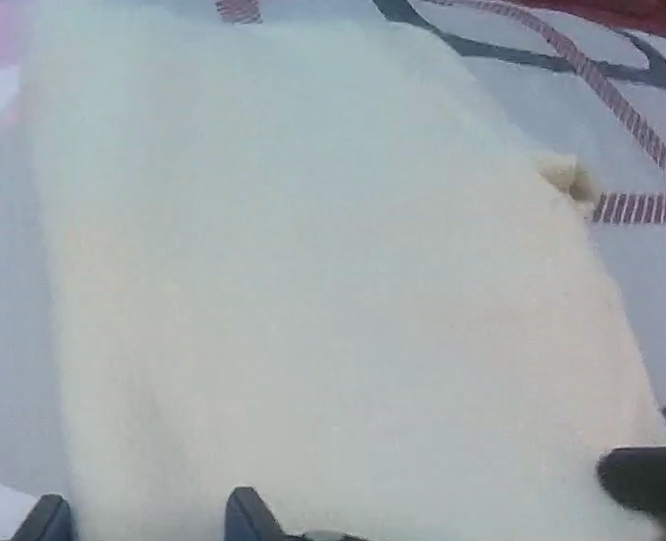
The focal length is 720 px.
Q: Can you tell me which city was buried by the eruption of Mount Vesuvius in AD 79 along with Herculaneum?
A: Pompeii was buried by the eruption along with Herculaneum.
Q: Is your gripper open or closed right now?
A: Your gripper is open.
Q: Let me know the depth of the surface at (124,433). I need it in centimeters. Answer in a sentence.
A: In this image, the depth of the surface at (124,433) is roughly 15.0 centimeters.
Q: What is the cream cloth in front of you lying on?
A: A pale grey sheet-like surface
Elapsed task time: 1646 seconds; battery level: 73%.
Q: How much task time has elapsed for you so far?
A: The elapsed task time is 1646 seconds.
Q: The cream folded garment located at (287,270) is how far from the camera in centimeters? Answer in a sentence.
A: The z-distance from the camera to the cream folded garment located at (287,270) is 19.6 centimeters.
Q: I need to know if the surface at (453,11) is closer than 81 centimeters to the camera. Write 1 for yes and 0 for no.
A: 1
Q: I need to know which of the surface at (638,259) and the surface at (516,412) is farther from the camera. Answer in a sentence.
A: Ranking the surface at (638,259) and the surface at (516,412) by depth, the farther comes out as the surface at (638,259).
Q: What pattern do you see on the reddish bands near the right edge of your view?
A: Short, narrow stripes
